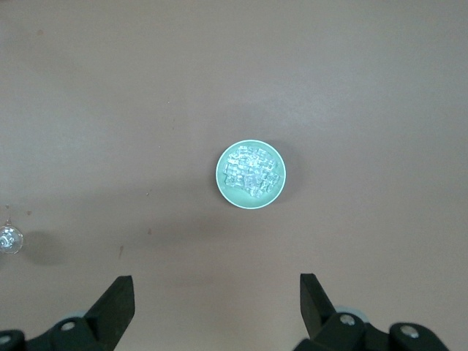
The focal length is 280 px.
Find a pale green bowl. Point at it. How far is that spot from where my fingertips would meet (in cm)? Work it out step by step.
Where the fingertips would meet: pixel (217, 279), depth ≈ 16.4 cm
Pale green bowl: pixel (235, 195), depth ≈ 57.5 cm
Ahead = object depth − fingertip depth = 57.5 − 16.4 = 41.1 cm
Right of the fingertips ≈ 1.0 cm
Down from the fingertips ≈ -2.1 cm
Straight-line distance = √(ahead² + right² + down²) = √(41.1² + 1.0² + (-2.1)²) = 41.2 cm
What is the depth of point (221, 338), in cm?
65.7
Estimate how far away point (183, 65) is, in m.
0.577
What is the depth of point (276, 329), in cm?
64.6
